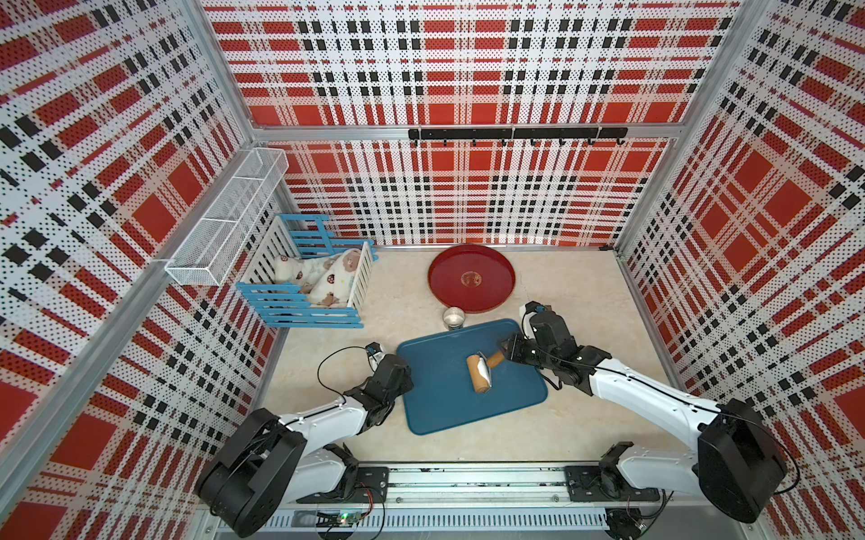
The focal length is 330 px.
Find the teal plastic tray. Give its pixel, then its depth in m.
(444, 396), 0.872 m
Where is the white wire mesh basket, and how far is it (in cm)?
(207, 254), 70.4 cm
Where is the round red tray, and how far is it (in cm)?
(472, 278), 114.2 cm
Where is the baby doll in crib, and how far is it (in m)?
(326, 281), 1.055 m
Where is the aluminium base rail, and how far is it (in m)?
(347, 498), 0.721 m
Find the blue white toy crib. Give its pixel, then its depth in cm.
(303, 236), 119.0 cm
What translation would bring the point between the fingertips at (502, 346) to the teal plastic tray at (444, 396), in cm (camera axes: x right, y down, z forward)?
-15.1, 13.6, 1.9
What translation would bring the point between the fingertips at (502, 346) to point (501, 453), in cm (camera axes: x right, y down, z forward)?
-1.0, 25.1, -5.1
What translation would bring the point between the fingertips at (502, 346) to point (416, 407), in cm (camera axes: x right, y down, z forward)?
-22.2, 15.9, 0.4
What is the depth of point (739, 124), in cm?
76.6
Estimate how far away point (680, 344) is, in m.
0.97
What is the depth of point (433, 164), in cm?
102.1
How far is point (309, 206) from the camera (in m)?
1.15
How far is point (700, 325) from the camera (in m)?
0.89
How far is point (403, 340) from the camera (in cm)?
98.2
